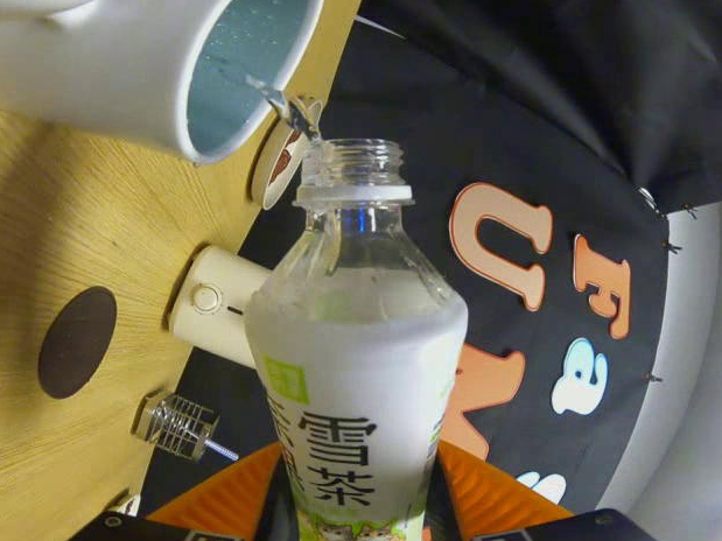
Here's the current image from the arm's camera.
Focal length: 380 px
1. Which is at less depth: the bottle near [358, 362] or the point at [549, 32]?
In this photo, of the bottle near [358, 362] and the point at [549, 32], the one closer to the camera is the bottle near [358, 362].
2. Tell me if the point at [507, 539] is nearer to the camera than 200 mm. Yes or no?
Yes.
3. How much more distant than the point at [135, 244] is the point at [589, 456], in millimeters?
The extra depth of the point at [589, 456] over the point at [135, 244] is 515 mm.
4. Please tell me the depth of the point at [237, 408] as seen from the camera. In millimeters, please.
The distance from the camera to the point at [237, 408] is 565 mm.
